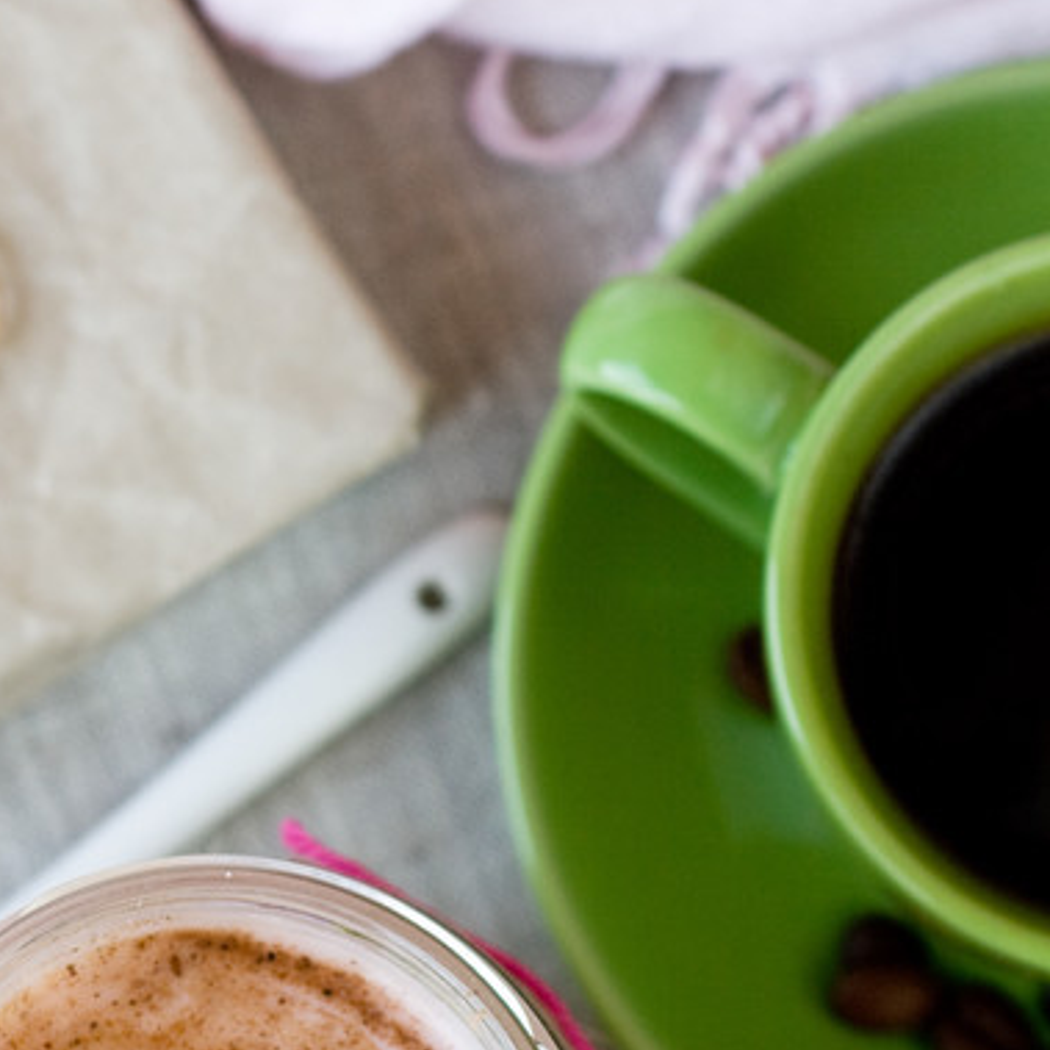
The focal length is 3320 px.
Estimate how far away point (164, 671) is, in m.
0.409
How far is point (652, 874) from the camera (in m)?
0.384
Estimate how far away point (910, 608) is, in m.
0.358
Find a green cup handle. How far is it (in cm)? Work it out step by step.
Pixel: (693, 392)
Opposite edges: (588, 300), (785, 472)
Size in pixels = √((785 - 588)² + (472 - 300)²) = 262 px
Real size ≈ 2.6 cm
Depth = focal length × real size / size in pixels = 3320 × 2.6 / 262 = 32.9 cm
